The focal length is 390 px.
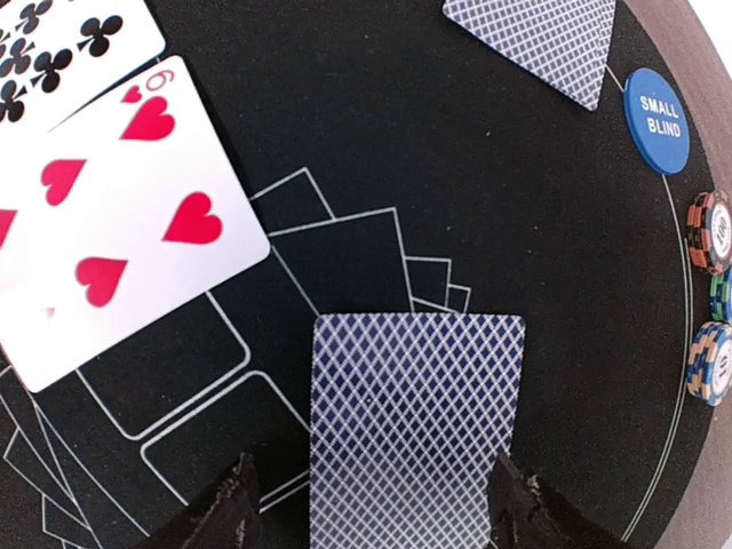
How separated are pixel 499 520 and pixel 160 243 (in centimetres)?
11.3

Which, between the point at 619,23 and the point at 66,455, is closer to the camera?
the point at 66,455

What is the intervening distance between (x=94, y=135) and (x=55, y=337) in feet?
0.18

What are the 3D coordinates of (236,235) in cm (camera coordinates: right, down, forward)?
(-3.3, -0.9, 9.2)

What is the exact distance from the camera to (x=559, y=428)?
0.12 m

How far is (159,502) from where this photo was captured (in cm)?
8.8

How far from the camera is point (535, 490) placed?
7.0 centimetres

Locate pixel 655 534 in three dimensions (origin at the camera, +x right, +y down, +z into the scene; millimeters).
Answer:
(168, 155, 149)

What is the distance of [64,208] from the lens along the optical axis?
0.08m

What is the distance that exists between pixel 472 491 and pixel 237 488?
0.07m

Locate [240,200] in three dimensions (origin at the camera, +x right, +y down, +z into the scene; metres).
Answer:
(-0.032, -0.017, 0.091)

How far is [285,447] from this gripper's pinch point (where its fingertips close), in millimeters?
26

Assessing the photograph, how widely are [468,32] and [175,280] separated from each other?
0.11m

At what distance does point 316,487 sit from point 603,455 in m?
0.12

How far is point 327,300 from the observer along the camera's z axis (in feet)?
0.32

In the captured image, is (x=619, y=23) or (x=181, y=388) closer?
(x=181, y=388)

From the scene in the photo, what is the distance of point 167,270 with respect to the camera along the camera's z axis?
0.287ft

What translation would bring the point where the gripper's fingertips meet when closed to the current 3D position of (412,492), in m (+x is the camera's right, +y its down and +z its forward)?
(0.010, 0.010, 0.008)

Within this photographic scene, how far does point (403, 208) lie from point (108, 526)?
13.4 cm

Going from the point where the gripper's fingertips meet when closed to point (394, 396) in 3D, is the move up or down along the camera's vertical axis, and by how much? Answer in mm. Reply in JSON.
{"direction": "up", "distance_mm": 22}

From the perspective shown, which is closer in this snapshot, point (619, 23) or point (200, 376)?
point (200, 376)

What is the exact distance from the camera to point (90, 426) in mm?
83

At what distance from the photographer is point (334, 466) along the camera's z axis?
0.10m

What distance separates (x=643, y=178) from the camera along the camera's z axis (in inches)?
5.04

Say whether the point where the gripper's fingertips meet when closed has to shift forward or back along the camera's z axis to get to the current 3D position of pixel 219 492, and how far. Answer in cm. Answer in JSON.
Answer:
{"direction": "back", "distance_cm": 2.1}
